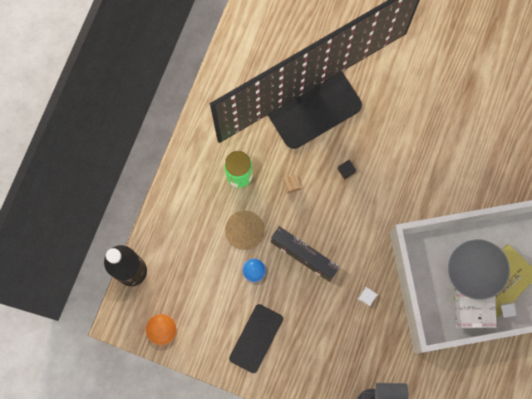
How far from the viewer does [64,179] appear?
273.0 cm

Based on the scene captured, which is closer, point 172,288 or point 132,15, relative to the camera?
point 172,288

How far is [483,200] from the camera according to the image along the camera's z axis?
8.122ft

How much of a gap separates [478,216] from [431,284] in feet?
0.678

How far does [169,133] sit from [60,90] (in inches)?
39.75

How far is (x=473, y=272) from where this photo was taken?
2.354 m

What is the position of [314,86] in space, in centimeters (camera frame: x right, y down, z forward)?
(11.5, -26.8, 237.1)

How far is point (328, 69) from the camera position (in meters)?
2.303

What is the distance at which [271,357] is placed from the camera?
2407 mm

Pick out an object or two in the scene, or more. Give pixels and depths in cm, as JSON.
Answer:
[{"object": "box", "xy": [304, 253], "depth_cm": 237.1}, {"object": "monitor", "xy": [307, 76], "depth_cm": 226.0}]

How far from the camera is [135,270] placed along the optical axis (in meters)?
2.260

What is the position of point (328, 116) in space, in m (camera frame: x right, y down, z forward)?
(0.157, -0.207, 2.505)

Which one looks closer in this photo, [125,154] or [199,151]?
[199,151]

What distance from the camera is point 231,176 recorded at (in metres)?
2.362

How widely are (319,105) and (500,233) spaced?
548 mm

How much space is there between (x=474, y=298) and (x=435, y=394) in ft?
0.834

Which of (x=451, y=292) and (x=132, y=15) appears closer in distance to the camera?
(x=451, y=292)

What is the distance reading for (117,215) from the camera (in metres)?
3.362
